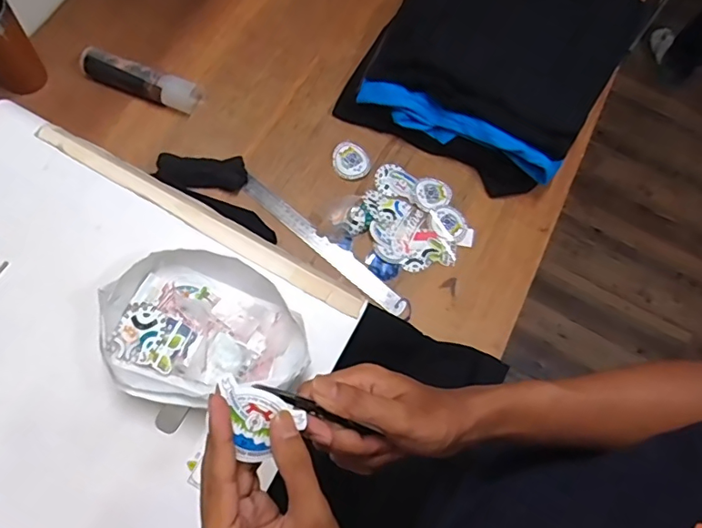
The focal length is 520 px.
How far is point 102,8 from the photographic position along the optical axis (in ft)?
2.97

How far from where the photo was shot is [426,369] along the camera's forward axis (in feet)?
2.28

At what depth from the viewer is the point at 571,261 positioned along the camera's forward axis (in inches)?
65.98

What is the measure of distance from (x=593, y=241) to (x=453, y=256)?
1118mm

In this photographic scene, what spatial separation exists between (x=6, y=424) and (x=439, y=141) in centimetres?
66.9

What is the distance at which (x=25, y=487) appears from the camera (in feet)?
1.62

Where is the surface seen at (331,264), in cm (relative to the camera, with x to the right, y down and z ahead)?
(-2.9, 0.1, 77.0)

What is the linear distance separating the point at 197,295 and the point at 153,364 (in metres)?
0.08

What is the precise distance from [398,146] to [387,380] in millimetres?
557

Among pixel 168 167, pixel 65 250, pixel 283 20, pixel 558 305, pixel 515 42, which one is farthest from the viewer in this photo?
pixel 558 305

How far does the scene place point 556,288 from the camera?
5.403 feet

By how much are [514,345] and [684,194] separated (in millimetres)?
862

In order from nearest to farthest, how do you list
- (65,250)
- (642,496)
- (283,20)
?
1. (642,496)
2. (65,250)
3. (283,20)

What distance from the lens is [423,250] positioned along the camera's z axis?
786mm

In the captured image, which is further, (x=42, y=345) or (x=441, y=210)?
(x=441, y=210)

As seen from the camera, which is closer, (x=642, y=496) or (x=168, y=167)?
(x=642, y=496)

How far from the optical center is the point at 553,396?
395mm

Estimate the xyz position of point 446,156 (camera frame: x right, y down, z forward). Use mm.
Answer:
(154, -174, 839)

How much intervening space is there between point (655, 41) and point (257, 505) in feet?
7.48

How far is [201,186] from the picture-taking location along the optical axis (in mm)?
773

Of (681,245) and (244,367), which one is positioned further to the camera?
(681,245)

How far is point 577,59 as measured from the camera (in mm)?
1183

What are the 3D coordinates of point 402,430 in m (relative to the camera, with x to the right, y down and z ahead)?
(0.034, 0.110, 0.344)
